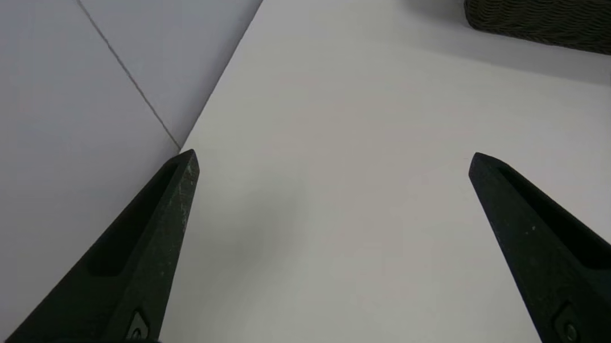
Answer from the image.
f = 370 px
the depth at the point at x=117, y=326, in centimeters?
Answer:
About 6.6 cm.
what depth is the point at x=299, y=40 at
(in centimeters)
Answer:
About 44.1 cm.
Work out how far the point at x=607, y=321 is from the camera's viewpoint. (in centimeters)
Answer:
About 6.7 cm.
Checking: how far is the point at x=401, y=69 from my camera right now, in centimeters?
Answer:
About 41.3 cm.
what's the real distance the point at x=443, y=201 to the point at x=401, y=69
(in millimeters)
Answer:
About 162 mm.
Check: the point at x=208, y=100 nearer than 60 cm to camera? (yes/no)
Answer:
Yes.
